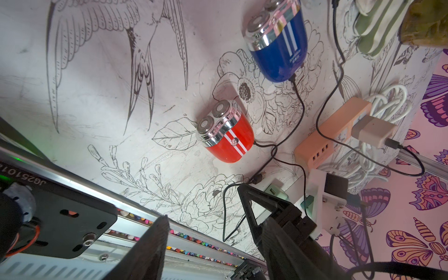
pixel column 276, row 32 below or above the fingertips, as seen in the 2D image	above
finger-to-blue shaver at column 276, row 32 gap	15 centimeters
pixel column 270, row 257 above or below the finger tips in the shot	below
